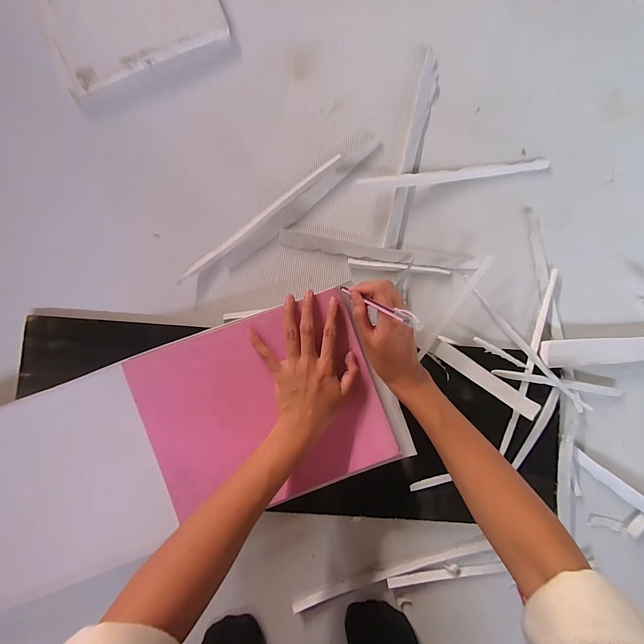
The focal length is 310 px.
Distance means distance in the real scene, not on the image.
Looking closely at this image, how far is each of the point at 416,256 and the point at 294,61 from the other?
1.031ft

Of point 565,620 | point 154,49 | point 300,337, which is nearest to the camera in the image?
point 565,620

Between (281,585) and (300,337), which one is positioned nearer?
(300,337)

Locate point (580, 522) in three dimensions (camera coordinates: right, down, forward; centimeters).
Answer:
(34.3, 26.6, 41.5)

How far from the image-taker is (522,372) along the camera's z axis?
16.10 inches

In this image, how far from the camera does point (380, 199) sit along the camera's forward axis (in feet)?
1.38

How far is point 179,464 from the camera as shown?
0.37 metres

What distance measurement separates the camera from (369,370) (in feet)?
1.26

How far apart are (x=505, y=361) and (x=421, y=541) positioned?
10.27 inches

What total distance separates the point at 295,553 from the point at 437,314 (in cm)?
36.9

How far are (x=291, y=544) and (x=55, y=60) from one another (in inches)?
27.98

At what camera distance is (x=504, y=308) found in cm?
42.2

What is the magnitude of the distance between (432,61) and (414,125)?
8.7cm

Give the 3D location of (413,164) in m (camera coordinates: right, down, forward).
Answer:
(0.123, -0.211, 0.421)

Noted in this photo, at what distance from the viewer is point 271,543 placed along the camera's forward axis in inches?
16.53

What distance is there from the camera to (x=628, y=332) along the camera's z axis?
0.43 meters

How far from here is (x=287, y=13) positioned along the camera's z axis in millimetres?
427

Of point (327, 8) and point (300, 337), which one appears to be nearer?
point (300, 337)

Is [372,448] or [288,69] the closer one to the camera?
[372,448]

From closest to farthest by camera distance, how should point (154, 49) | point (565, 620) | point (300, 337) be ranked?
point (565, 620) → point (300, 337) → point (154, 49)

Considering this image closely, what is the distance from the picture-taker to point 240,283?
16.86 inches

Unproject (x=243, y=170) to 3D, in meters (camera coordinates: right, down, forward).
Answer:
(-0.113, -0.217, 0.448)

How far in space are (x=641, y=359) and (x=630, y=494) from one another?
174mm
